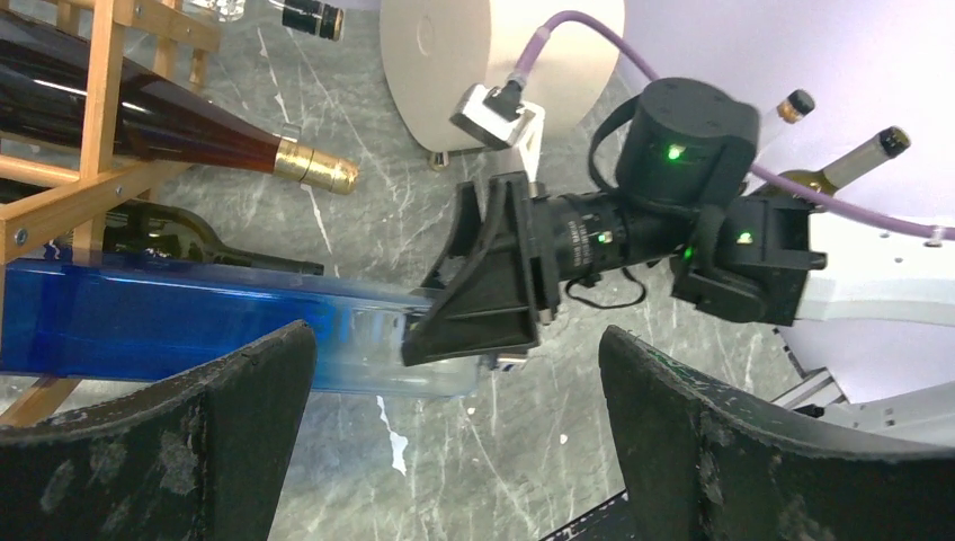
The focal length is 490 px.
Left of the end effector or right of it, where's the wine rack near (94,186)?
left

How far away along the pointing direction is the wine rack near (94,186) from the gripper fingertips, in centimetres?
12.1

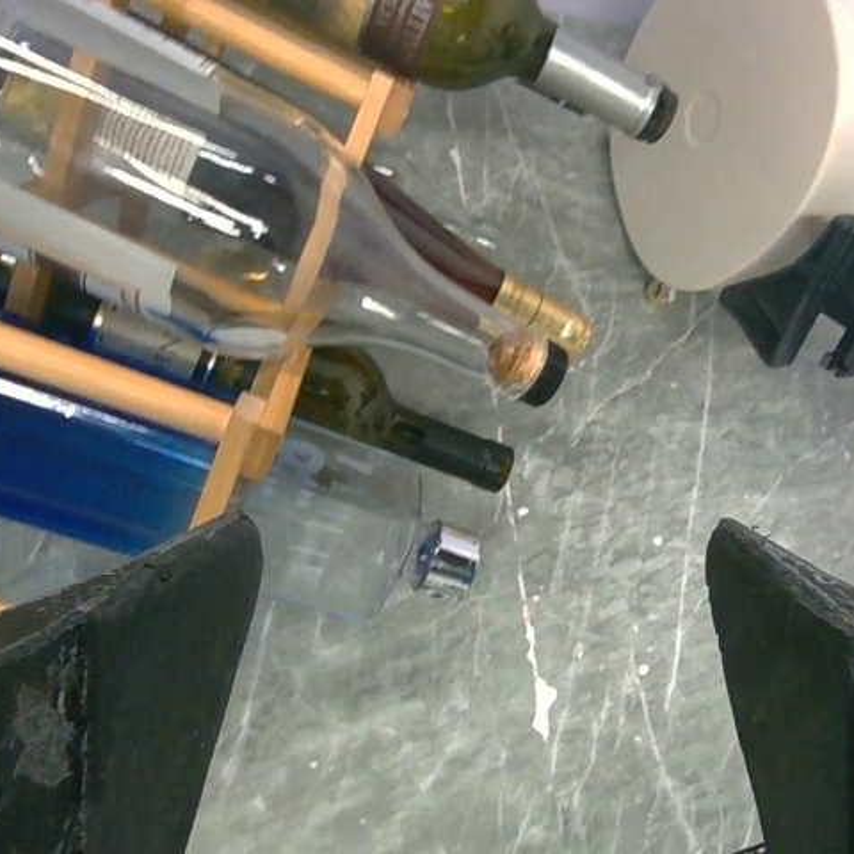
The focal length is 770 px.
Left of the end effector or right of it, where's the black cap near (554,374)?
right

How far away along the pointing direction is the black cap near (554,374) from the gripper fingertips, in centimetres?
13.7

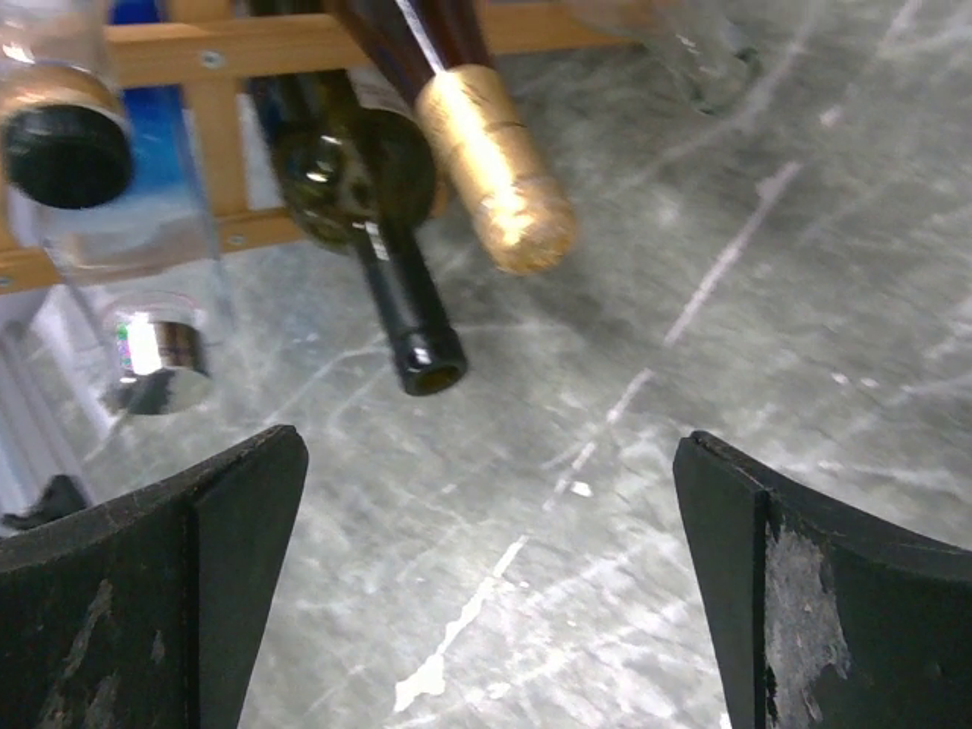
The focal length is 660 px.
Left of the end effector or right of it, where's the wine rack near (210,49)?
left

How far away along the pointing direction is the wine rack near (210,49) from the gripper fingertips, in centimetres?
16.9

